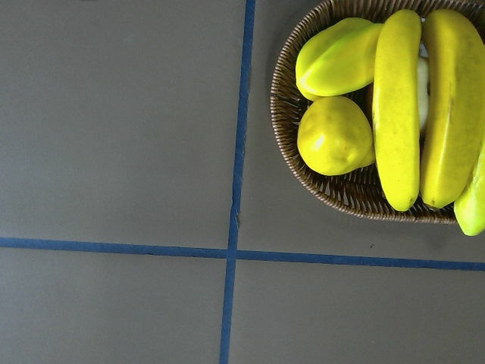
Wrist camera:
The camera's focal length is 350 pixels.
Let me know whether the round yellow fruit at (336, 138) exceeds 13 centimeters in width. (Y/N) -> N
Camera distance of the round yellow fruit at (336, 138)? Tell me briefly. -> Roughly 30.6 centimeters.
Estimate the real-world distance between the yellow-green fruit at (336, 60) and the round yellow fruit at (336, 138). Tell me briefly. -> Straight line: 7.1 centimeters.
